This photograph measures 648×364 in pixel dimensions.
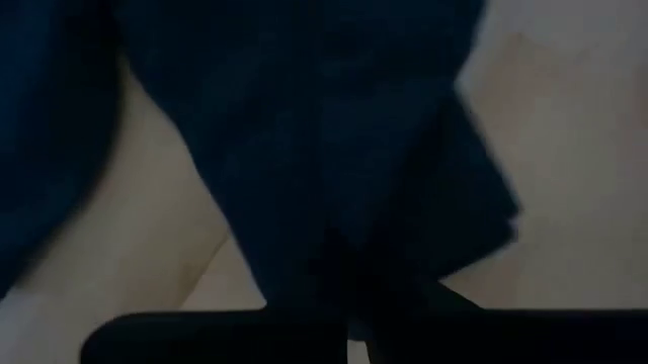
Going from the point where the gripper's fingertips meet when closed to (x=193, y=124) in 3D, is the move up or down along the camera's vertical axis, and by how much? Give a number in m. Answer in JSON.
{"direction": "up", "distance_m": 0.043}

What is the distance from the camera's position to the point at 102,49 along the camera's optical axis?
127 millimetres

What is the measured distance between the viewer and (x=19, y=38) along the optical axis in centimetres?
11.7

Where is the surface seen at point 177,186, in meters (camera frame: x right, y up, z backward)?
(-0.058, 0.000, -0.128)

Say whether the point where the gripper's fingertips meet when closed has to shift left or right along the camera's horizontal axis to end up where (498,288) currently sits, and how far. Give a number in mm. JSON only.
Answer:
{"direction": "right", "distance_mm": 57}

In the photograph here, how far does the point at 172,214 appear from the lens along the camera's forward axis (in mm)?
128

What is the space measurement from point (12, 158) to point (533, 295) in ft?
0.664

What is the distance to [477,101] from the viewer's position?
0.128 meters

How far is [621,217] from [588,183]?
0.018 metres

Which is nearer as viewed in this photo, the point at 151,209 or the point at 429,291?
the point at 429,291

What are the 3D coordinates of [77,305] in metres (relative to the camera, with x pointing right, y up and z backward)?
(-0.098, -0.047, -0.127)

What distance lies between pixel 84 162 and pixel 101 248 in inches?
1.35

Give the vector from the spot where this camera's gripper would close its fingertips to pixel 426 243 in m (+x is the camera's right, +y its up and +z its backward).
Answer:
(0.028, -0.003, -0.016)

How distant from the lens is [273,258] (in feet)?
0.416

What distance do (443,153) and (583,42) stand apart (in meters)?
0.070

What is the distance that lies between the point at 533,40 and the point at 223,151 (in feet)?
0.424

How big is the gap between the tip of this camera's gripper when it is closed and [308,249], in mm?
25

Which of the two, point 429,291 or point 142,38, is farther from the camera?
point 142,38

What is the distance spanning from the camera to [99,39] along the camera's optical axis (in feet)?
0.414

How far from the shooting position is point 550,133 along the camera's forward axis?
0.418 feet

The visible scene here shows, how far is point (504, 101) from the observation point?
0.418ft

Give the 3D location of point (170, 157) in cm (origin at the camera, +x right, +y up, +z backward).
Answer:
(-6.1, 1.1, -12.8)

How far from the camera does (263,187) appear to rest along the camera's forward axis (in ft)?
0.420
